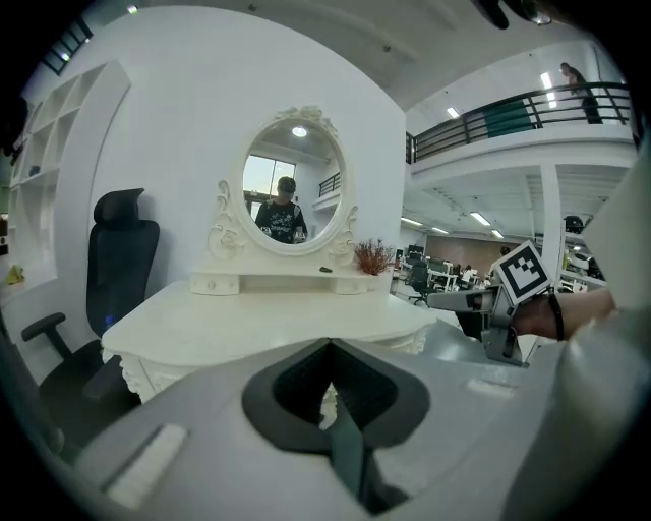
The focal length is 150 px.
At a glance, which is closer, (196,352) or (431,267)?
(196,352)

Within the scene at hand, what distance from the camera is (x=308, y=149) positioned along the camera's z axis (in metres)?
0.620

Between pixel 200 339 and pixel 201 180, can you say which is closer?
pixel 200 339

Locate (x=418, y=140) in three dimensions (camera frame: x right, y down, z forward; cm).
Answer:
(188.3, -245.2, 238.6)

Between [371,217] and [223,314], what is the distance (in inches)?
30.66

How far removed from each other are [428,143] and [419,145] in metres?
0.232

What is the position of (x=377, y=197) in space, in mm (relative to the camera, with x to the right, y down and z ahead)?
(285, -347, 792)

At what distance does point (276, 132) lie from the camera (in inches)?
21.16

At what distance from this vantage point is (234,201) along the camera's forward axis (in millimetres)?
510

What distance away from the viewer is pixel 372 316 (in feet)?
1.558

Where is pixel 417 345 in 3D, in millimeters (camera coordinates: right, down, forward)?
(354, 332, 501)

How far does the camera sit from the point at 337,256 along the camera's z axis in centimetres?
72.5

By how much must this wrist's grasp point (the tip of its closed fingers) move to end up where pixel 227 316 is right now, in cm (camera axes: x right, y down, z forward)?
(-26.6, 9.4, 23.5)

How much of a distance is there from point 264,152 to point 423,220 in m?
4.846

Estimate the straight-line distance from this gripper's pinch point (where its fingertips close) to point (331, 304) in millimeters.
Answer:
436

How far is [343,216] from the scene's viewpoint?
696 mm

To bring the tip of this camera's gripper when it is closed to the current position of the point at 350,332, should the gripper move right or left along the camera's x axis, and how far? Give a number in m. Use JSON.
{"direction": "right", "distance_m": 0.054}

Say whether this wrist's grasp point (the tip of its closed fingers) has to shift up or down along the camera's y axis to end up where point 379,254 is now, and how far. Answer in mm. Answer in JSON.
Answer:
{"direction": "up", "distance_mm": 79}

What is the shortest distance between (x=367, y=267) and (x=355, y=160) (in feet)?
1.793

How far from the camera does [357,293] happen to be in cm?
66.5

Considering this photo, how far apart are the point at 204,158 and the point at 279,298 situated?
0.628 metres

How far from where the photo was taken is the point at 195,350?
0.211m

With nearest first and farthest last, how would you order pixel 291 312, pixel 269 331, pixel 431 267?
pixel 269 331 → pixel 291 312 → pixel 431 267

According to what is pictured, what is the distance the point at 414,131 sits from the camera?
2364mm

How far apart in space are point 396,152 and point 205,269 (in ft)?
3.801

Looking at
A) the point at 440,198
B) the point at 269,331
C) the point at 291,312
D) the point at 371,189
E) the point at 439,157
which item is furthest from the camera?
the point at 440,198
